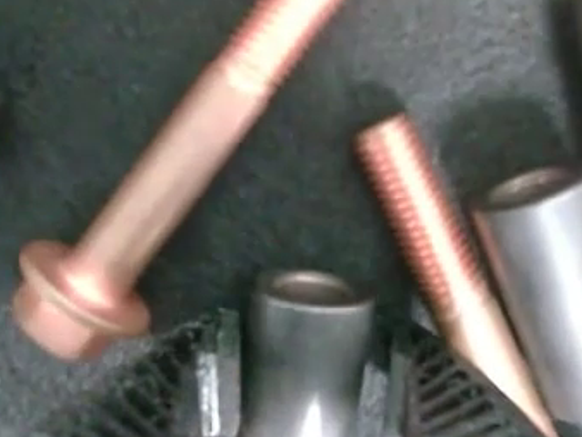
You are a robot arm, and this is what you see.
Q1. How far does the camera sit from the surface at <138, 138>, in cm? Round it.
A1. About 13 cm

Q2. So how far is the surface at <300, 98> from the surface at <563, 23>, in cm? Round it.
A2. About 4 cm

Q3. Along the viewing direction, how far away is the surface at <300, 98>, in cm? Round it.
A3. About 13 cm

Q4. Tell me the distance from the viewpoint to the surface at <47, 78>. [cm] Round it.
A4. About 13 cm

Q5. Distance of the surface at <563, 23> from the lens, in cm? Round it.
A5. About 12 cm

Q6. Depth of the surface at <86, 209> from the viewer, in cm? Round it.
A6. About 13 cm

Q7. distance camera the surface at <42, 403>
[cm] Round it.
A7. About 14 cm

Q8. Give the 3D distance separating the surface at <333, 4> and the surface at <47, 78>. [cm] Round it.
A8. About 5 cm

